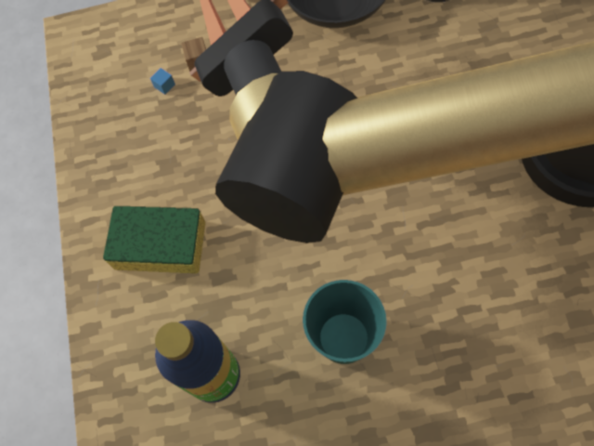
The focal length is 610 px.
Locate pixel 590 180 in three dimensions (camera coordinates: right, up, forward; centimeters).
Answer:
(32.3, 4.6, 68.0)

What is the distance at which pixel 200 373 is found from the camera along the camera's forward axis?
1.761 ft

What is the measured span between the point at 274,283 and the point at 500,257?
0.26 m

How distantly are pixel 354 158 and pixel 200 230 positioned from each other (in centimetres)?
26.9

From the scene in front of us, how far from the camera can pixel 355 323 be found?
677 millimetres

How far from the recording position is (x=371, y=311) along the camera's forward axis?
2.075 ft

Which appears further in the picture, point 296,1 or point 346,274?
point 296,1

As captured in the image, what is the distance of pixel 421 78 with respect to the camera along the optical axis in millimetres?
803

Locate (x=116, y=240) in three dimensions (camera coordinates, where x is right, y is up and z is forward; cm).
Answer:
(-20.9, -2.0, 69.7)

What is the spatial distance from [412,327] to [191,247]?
262 millimetres

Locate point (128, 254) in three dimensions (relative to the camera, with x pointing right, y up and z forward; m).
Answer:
(-0.193, -0.036, 0.690)

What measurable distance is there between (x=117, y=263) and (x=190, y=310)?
0.332 ft

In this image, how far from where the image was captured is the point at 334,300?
2.124 feet

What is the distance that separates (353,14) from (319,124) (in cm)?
40.0

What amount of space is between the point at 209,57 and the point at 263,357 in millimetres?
328

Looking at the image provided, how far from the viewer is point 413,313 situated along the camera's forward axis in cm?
68.1

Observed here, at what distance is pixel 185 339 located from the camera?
0.50 meters

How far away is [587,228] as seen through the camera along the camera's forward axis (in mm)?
708

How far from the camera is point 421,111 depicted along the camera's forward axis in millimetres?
496
